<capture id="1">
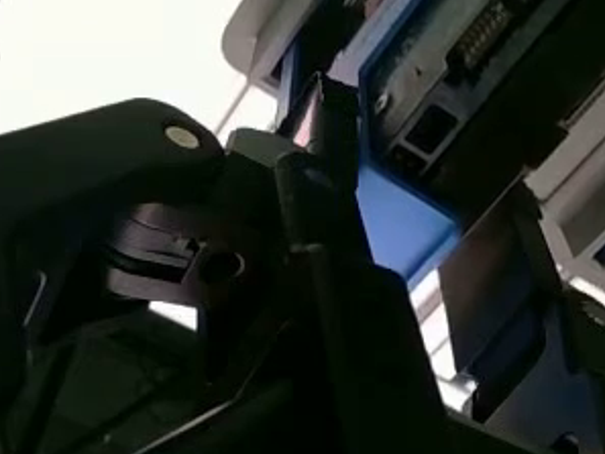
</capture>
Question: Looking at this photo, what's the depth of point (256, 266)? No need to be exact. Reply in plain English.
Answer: 11 centimetres, roughly.

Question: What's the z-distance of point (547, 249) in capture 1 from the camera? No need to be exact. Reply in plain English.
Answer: 14 centimetres from the camera.

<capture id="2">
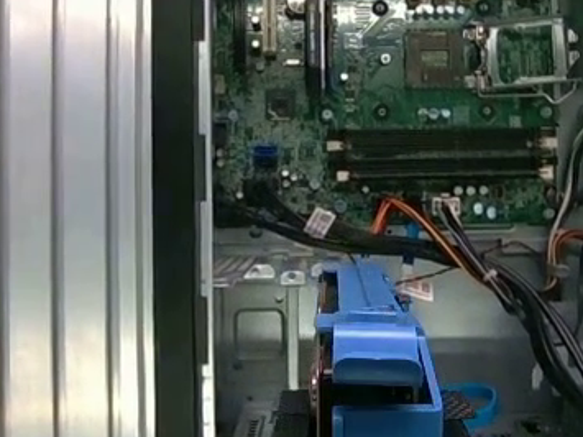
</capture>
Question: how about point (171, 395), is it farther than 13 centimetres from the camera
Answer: Yes.

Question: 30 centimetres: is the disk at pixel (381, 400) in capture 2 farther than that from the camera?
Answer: No.

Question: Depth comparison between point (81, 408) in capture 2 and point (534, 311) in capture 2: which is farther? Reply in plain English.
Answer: The more distant is point (81, 408) in capture 2.

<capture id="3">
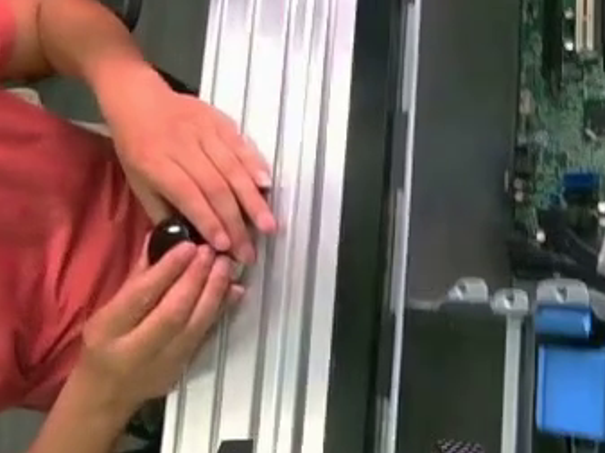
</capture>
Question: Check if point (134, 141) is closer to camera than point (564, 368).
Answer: No.

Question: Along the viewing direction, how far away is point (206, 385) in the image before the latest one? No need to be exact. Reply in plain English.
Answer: 32 centimetres or so.

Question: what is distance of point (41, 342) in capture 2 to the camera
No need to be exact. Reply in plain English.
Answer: Somewhere near 49 centimetres.

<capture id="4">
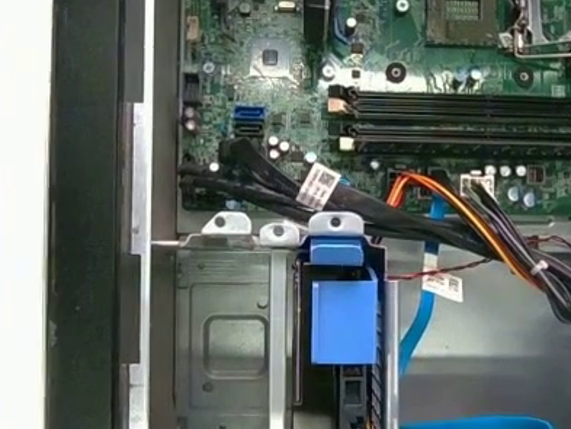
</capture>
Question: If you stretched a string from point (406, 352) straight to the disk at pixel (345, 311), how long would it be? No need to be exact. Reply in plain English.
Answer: ~10 centimetres

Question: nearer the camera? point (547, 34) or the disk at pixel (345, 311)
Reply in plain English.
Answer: The disk at pixel (345, 311).

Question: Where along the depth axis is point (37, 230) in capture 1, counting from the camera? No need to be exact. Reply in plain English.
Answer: The depth is 9 centimetres.

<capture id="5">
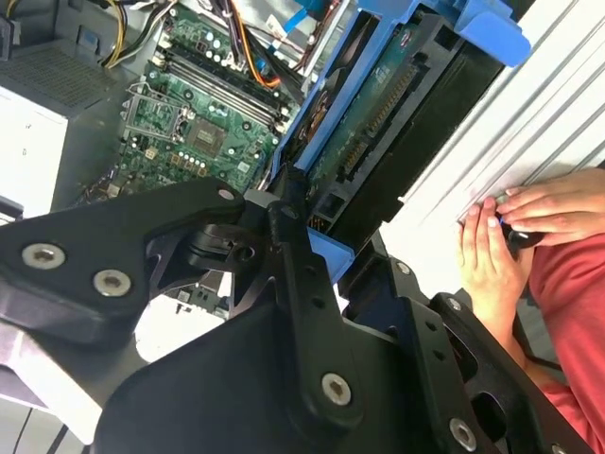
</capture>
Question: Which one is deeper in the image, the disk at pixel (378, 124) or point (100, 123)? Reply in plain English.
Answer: Point (100, 123) is more distant.

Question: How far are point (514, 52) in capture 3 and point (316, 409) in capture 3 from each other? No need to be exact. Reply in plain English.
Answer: About 26 centimetres apart.

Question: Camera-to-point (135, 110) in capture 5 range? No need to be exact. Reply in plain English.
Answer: I'd estimate 43 centimetres.

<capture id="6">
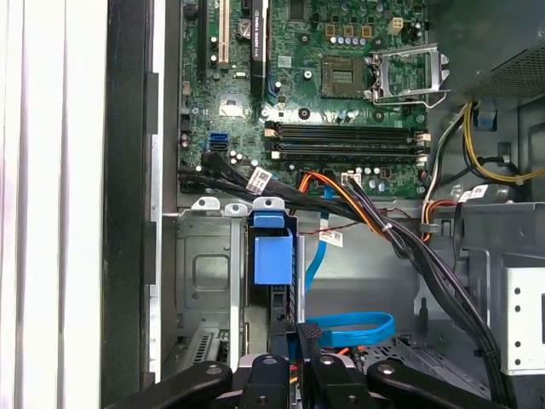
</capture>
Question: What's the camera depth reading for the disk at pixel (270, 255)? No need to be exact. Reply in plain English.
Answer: Somewhere near 19 centimetres.

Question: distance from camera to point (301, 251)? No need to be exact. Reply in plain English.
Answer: 20 centimetres.

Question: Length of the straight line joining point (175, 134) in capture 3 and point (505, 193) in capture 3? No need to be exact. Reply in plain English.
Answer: Around 28 centimetres.

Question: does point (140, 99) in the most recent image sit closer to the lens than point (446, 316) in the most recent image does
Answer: Yes.

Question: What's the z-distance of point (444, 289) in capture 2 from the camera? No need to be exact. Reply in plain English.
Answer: About 48 centimetres.

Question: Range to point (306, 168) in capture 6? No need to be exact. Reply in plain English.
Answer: 31 centimetres.

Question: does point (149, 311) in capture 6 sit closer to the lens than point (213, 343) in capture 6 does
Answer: Yes.

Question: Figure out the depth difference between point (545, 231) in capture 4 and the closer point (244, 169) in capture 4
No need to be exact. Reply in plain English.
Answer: Close to 5 centimetres.

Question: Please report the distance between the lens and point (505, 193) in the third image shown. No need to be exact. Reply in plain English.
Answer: 39 centimetres.

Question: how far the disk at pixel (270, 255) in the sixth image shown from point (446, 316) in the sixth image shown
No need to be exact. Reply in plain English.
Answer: approx 20 centimetres

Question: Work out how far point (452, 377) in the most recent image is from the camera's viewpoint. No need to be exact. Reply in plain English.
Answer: Looks like 27 centimetres.

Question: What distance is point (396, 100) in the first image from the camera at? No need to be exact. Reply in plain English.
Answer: Estimated at 14 centimetres.

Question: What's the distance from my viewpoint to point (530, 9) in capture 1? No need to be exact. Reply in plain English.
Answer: That's 12 centimetres.

